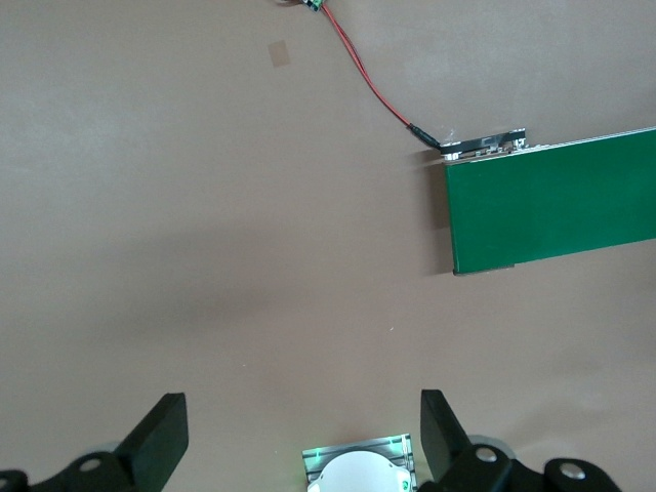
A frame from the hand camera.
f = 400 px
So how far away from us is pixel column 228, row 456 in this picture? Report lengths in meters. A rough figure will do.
Approximately 0.70 m.

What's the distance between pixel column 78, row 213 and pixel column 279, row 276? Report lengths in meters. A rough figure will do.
Approximately 0.31 m.

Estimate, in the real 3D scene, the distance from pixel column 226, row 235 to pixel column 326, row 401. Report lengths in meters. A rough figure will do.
Approximately 0.33 m.

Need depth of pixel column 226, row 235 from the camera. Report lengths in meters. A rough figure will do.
Approximately 0.59 m.

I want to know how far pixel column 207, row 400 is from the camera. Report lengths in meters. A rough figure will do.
Approximately 0.67 m.

